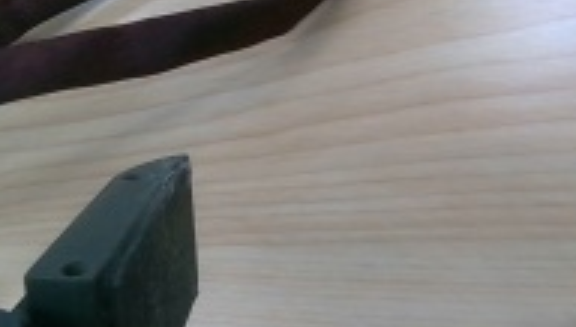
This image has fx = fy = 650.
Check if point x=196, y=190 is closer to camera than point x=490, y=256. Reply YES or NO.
NO.
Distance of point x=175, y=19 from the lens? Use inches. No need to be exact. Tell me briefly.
The estimated depth of point x=175, y=19 from the camera is 7 inches.
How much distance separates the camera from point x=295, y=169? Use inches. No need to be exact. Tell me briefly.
The distance from the camera to point x=295, y=169 is 6 inches.
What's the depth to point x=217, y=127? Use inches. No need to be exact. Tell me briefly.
Measured from the camera, point x=217, y=127 is 7 inches away.
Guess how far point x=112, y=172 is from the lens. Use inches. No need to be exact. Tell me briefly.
Point x=112, y=172 sits 7 inches from the camera.
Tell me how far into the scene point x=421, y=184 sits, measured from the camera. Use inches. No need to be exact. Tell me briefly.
Point x=421, y=184 lies at roughly 6 inches from the camera.
